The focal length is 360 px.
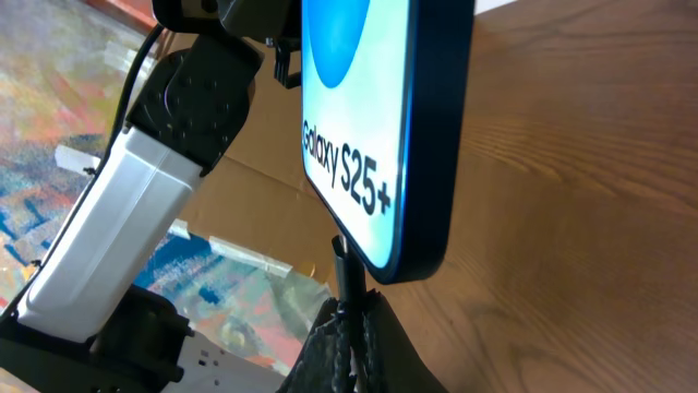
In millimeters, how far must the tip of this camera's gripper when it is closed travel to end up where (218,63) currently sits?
175

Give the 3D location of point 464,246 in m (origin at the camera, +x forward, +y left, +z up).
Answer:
(0.575, -0.192, -0.083)

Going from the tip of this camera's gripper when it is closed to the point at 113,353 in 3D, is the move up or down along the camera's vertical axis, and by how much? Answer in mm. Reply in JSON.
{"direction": "down", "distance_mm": 96}

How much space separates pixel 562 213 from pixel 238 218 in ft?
2.356

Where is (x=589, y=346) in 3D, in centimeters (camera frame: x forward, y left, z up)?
(35.5, -24.7, -15.4)

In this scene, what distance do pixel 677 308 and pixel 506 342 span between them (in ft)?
0.586

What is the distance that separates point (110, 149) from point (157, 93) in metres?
0.062

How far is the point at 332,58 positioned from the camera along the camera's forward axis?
71 millimetres

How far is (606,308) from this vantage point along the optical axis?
0.356m

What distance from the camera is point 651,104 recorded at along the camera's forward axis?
1.324ft

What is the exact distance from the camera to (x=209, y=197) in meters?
0.878

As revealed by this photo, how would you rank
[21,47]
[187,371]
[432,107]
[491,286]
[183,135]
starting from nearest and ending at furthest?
[432,107] < [183,135] < [187,371] < [491,286] < [21,47]

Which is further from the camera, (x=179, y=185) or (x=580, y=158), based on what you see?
(x=580, y=158)

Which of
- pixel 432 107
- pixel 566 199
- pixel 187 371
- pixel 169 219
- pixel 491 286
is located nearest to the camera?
pixel 432 107

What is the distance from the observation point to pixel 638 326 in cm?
32.7

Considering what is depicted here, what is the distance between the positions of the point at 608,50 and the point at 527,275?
33.5 cm

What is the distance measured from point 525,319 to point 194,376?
37.5 centimetres

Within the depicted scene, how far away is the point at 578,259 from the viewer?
1.319ft

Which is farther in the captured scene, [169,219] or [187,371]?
[187,371]

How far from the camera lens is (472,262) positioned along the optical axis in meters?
0.543

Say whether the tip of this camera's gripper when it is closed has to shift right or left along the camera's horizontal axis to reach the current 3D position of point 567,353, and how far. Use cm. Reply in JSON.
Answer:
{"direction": "right", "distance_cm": 23.5}

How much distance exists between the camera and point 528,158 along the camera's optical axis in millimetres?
534

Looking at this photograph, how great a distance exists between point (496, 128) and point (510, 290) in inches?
11.89

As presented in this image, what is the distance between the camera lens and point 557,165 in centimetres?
48.2

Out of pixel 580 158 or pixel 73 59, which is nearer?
pixel 580 158

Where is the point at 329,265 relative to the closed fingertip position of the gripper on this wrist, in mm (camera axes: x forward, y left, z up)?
(901, 45, -164)

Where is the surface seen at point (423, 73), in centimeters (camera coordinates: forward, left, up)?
(4.0, -0.9, 1.4)
